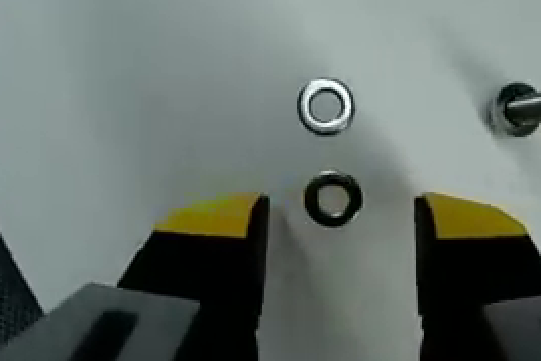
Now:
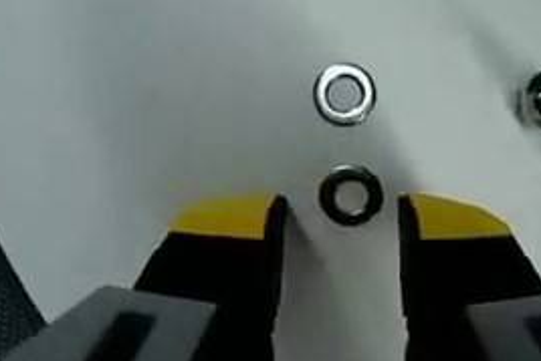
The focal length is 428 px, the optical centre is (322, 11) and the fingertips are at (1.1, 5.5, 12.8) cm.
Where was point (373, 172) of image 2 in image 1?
[353, 177]
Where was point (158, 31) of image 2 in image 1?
[154, 48]
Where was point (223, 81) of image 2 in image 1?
[214, 95]
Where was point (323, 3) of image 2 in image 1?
[308, 22]
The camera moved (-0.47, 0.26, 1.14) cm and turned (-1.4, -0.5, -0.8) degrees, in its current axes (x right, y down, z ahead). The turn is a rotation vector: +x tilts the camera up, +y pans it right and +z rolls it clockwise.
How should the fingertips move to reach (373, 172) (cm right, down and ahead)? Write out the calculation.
In image 1: (353, 177)
Lens distortion: small
Without the rotation = (353, 177) rotated by (1.4, 0.5, 0.8) degrees = (354, 166)
Parallax in x = 354 - 373 = -19 px
Pixels from centre = 354 - 322 = 32 px
Depth = (focal length · move right - pixels from centre · move ahead) / parallax = (428 · (-0.47) - 32 · 1.14) / (-19) = (-201.16 - 36.48) / (-19) = -237.64 / (-19) = 12.5 cm
Right of the camera ≈ 1.6 cm
Down from the camera ≈ 5.0 cm
Offset = (right, down, depth) - fingertips = (1.6, 5.0, 12.5) - (1.1, 5.5, 12.8) = (0.5, -0.5, -0.3) cm
Between the fingers? yes
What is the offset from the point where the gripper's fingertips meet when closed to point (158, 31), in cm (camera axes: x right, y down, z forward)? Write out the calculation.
In image 1: (154, 48)
Lens distortion: small
Without the rotation = (154, 48) rotated by (1.4, 0.5, 0.8) degrees = (158, 35)
Parallax in y = 35 - 31 = 4 px, too small to triangulate
Depth ≈ 13.9 cm
Right of the camera ≈ -5.6 cm
Down from the camera ≈ 0.7 cm
Offset = (right, down, depth) - fingertips = (-5.6, 0.7, 13.9) - (1.1, 5.5, 12.8) = (-6.7, -4.8, 1.1) cm
Between the fingers? no
